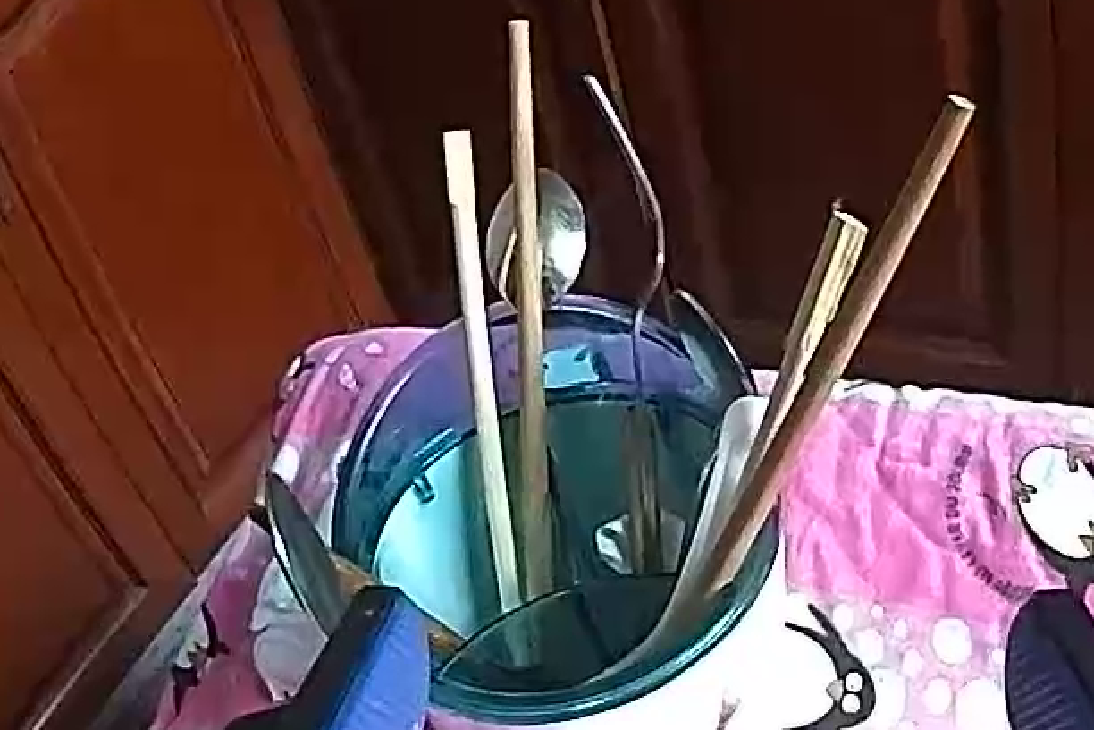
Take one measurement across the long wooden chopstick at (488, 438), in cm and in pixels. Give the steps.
Physical size ≈ 14.5 cm
Edges: (454, 129), (508, 609)
Size in the image = √((508 - 454)² + (609 - 129)²) = 483 px
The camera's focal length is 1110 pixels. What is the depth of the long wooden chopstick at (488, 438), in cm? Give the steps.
Depth = focal length × physical size / size in the image = 1110 × 14.5 / 483 = 33.3 cm
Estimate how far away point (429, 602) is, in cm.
31.3
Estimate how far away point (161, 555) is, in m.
1.039
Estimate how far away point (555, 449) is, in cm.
32.9
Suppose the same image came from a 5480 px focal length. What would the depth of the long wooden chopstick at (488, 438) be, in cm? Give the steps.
Depth = focal length × physical size / size in the image = 5480 × 14.5 / 483 = 164.5 cm
